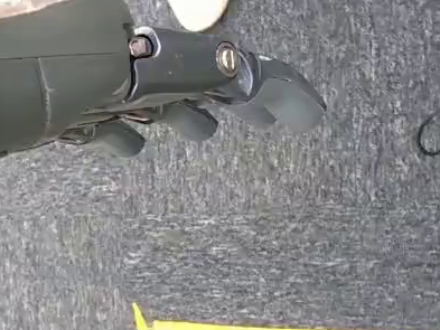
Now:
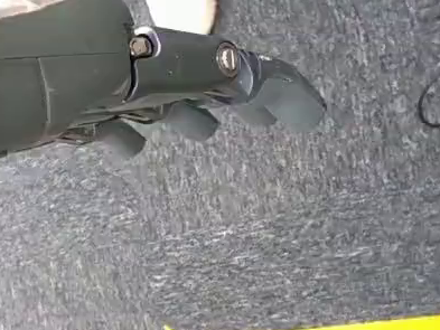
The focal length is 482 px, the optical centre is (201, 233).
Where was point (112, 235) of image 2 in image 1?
[92, 205]
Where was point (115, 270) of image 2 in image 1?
[91, 240]
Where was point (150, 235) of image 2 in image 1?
[131, 211]
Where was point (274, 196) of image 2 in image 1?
[262, 194]
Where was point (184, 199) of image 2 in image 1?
[170, 181]
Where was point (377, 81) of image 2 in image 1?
[381, 98]
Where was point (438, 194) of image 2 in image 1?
[421, 220]
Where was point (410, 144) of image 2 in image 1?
[402, 167]
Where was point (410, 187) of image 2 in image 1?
[395, 208]
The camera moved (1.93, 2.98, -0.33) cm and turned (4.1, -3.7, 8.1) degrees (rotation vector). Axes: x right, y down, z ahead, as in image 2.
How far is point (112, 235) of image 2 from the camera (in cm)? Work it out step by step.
In image 1: (92, 205)
Lens distortion: small
Corrected for the turn = (92, 205) rotated by (-4.1, 3.7, -8.1) degrees = (124, 253)
Parallax in y = 253 − 235 = 18 px
Pixels from centre = 253 − 233 = 20 px
Depth = (focal length × move down − pixels from centre × move ahead) / parallax = (482 × 2.98 − 20 × (-0.33)) / 18 = (1436.36 − (-6.6)) / 18 = 1442.96 / 18 = 80.2 cm
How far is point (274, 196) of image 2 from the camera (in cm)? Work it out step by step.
In image 1: (262, 194)
Lens distortion: small
Corrected for the turn = (262, 194) rotated by (-4.1, 3.7, -8.1) degrees = (290, 218)
Parallax in y = 218 − 196 = 22 px
Pixels from centre = 218 − 233 = -15 px
Depth = (focal length × move down − pixels from centre × move ahead) / parallax = (482 × 2.98 − (-15) × (-0.33)) / 22 = (1436.36 − 4.95) / 22 = 1431.41 / 22 = 65.1 cm
